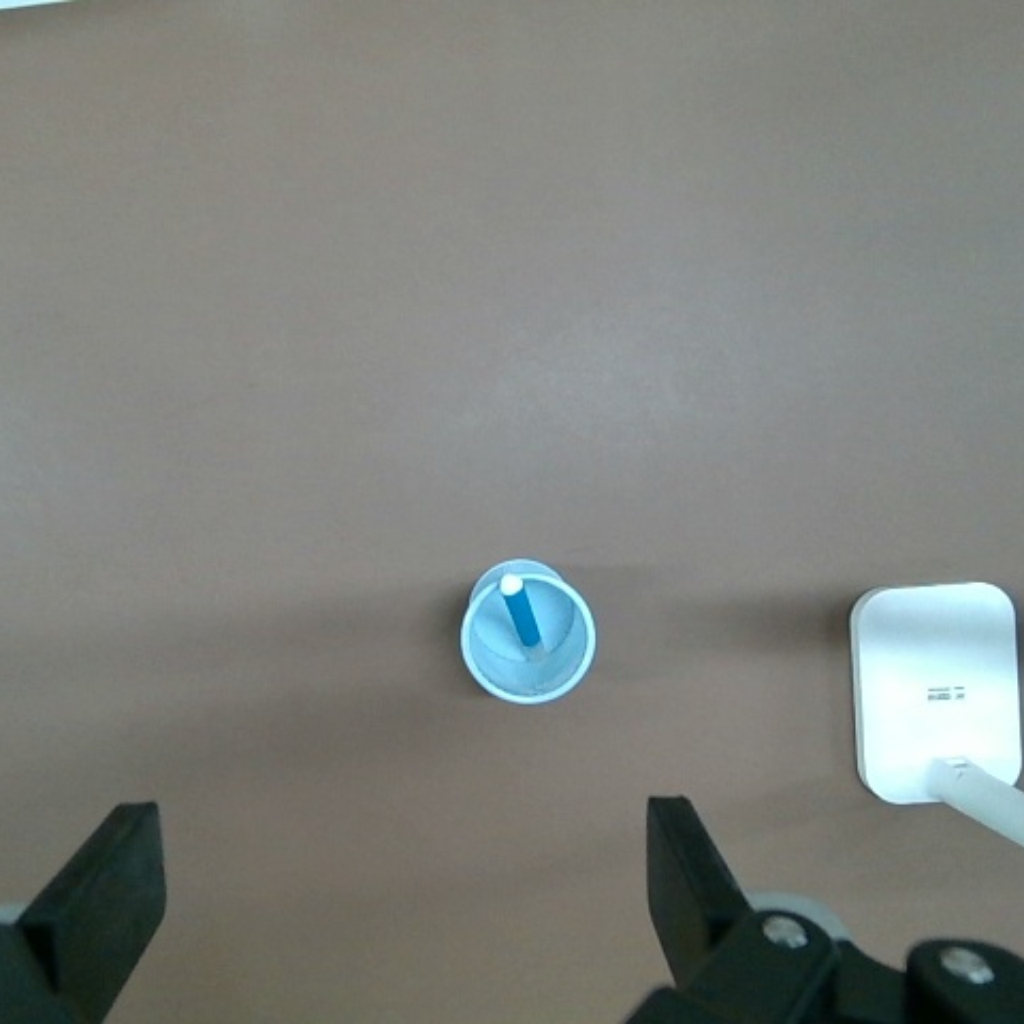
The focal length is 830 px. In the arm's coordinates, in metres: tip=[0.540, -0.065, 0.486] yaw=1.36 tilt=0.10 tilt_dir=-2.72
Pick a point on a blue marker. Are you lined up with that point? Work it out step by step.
Blue marker: pixel (513, 587)
Going straight down, the gripper lands at: (477, 569)
Gap right in the picture ≈ 0.027 m
Gap up in the picture ≈ -0.001 m
Picture right, in the arm's axes = (cos(yaw), sin(yaw)) = (cos(1.36), sin(1.36)) = (0.209, 0.978)
Picture up, in the arm's axes = (-sin(yaw), cos(yaw)) = (-0.978, 0.209)
Move = gap right × picture right + gap up × picture up = 0.027 × (0.209, 0.978) + (-0.001) × (-0.978, 0.209) = (0.007, 0.026) m
Target = tip + move = (0.540, -0.065) + (0.007, 0.026) = (0.547, -0.039) m
Length of the move = √(0.007² + 0.026²) = 0.027 m
Lined up (within 0.02 m)? 0.027 ≥ 0.02, so no
